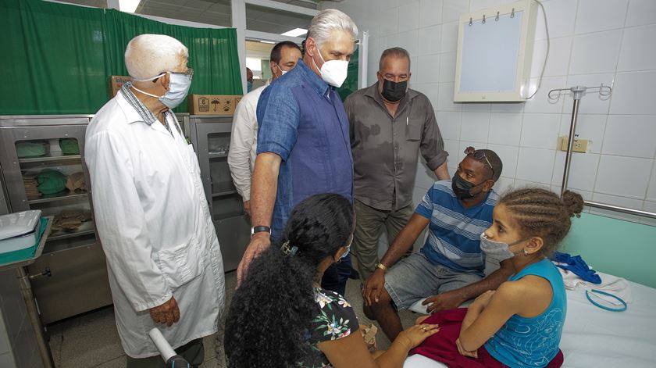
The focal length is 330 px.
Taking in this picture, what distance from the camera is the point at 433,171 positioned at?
2.61 meters

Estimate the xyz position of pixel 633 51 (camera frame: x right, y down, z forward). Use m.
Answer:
(1.60, -0.69, 1.73)

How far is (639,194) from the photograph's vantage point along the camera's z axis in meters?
1.82

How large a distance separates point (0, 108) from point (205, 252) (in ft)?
6.38

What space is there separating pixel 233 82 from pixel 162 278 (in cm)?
226

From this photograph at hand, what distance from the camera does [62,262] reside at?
2.27 meters

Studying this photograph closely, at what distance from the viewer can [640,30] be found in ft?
5.57

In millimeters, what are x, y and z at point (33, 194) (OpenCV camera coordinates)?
(-1963, 68, 2207)

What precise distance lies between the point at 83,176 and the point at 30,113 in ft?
1.75

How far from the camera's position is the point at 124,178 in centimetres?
120

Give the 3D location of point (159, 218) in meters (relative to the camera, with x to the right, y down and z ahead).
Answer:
(-0.67, 0.14, 1.32)

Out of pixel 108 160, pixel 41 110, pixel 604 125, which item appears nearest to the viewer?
pixel 108 160

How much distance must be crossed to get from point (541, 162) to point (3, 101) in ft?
11.7

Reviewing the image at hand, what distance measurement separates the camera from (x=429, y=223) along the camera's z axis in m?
2.01

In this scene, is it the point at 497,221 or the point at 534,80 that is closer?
the point at 497,221

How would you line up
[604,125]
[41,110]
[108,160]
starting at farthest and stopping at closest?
[41,110] → [604,125] → [108,160]

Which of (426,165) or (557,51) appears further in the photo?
(426,165)

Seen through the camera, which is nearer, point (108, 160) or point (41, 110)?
point (108, 160)

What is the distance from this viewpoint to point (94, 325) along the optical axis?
2365mm

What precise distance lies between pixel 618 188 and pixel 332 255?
1.85 metres

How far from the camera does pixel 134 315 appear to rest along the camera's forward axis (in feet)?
4.61

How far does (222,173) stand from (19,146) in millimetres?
1406

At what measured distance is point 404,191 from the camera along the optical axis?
2.43 meters
